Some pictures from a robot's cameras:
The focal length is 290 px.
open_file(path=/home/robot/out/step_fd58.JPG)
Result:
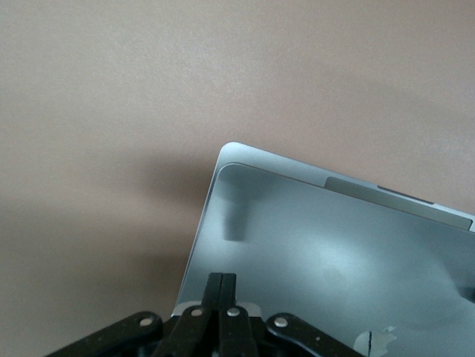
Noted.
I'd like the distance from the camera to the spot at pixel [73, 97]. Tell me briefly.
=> 20.0 centimetres, roughly.
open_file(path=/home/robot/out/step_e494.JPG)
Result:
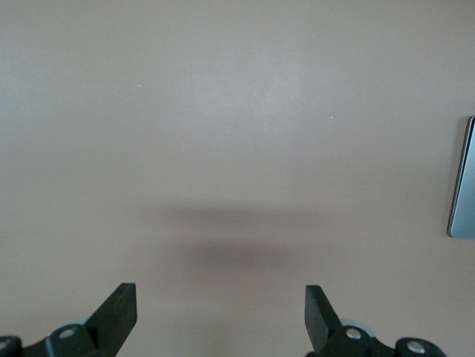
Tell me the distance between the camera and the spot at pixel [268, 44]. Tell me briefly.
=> I'd say 46.9 centimetres.
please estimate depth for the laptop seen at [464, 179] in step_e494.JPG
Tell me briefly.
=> Estimated at 48.3 centimetres.
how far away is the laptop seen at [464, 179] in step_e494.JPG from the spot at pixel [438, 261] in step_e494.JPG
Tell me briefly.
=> ~15.0 centimetres
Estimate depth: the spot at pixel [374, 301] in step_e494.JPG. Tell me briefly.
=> Roughly 51.9 centimetres from the viewpoint.
